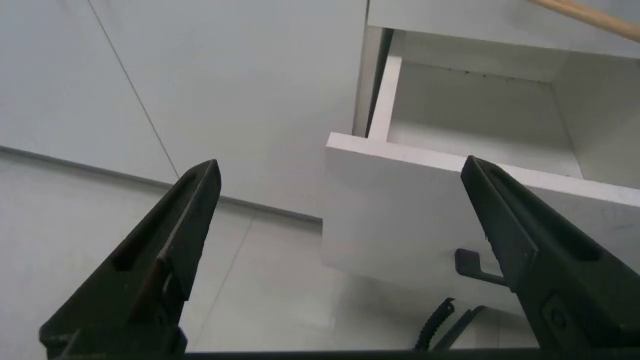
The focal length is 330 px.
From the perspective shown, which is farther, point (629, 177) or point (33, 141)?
point (33, 141)

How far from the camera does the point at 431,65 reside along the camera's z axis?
2.022 ft

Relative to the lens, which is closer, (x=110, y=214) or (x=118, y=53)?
(x=118, y=53)

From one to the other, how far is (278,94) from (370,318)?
45.2 cm

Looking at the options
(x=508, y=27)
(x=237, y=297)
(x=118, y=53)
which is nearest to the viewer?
(x=508, y=27)

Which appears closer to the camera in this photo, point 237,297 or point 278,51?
point 278,51

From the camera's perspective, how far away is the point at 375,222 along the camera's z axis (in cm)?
30.2

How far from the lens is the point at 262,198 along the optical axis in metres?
0.65

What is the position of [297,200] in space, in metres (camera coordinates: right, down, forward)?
(-0.040, 0.032, 0.626)

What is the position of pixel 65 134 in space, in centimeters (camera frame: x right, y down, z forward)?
(-51.9, -10.1, 66.5)

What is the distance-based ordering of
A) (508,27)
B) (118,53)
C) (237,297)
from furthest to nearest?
(237,297), (118,53), (508,27)

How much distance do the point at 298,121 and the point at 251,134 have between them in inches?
3.56

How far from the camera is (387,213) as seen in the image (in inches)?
11.35

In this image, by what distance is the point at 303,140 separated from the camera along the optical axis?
1.647 ft

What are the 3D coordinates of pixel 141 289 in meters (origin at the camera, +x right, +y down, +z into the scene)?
(-0.040, 0.024, 0.073)

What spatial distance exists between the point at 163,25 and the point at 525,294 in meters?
0.47

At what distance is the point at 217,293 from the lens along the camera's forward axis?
25.98 inches

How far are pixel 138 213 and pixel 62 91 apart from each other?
12.71 inches

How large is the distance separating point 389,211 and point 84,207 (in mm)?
815

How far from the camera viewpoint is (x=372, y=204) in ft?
0.94

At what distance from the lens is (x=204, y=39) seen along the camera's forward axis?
0.41 meters

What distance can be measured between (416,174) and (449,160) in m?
0.03

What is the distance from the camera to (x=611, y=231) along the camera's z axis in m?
0.24
